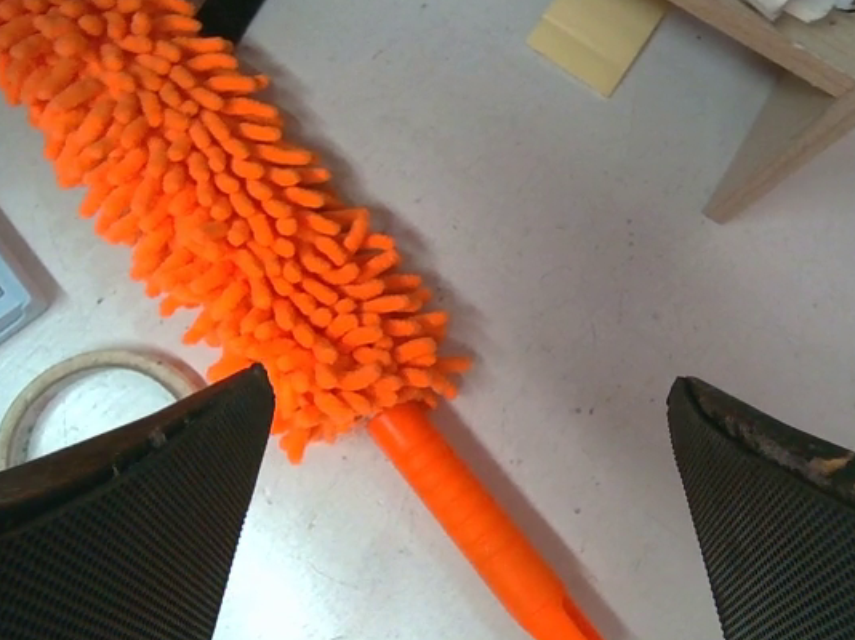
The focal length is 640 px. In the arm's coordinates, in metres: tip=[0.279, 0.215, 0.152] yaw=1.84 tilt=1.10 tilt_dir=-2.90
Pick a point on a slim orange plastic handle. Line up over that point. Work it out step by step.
Slim orange plastic handle: at (522, 581)
Where the gripper would land: (457, 418)
Error right in the image ≈ 0.027 m
Error up in the image ≈ -0.065 m
Image right, in the arm's axes = (cos(yaw), sin(yaw)) = (cos(1.84), sin(1.84)) = (-0.266, 0.964)
Image up, in the arm's axes = (-sin(yaw), cos(yaw)) = (-0.964, -0.266)
Move = error right · image right + error up · image up = 0.027 · (-0.266, 0.964) + (-0.065) · (-0.964, -0.266) = (0.055, 0.043) m
New position = tip + move = (0.279, 0.215) + (0.055, 0.043) = (0.334, 0.258) m
Length of the move = √(0.055² + 0.043²) = 0.070 m
Lined up before moving (within 0.02 m)? 0.070 ≥ 0.02, so no
